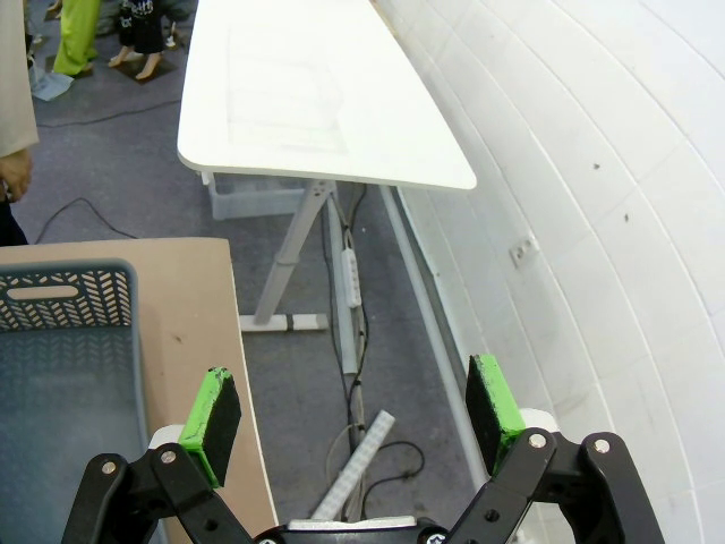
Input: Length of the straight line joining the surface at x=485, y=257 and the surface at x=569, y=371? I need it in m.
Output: 0.523
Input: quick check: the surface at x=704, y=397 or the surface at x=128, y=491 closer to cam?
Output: surface at x=128, y=491
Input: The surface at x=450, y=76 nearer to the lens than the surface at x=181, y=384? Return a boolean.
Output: false
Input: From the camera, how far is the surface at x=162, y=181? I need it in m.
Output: 1.736
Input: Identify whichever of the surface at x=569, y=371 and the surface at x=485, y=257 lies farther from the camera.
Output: surface at x=485, y=257
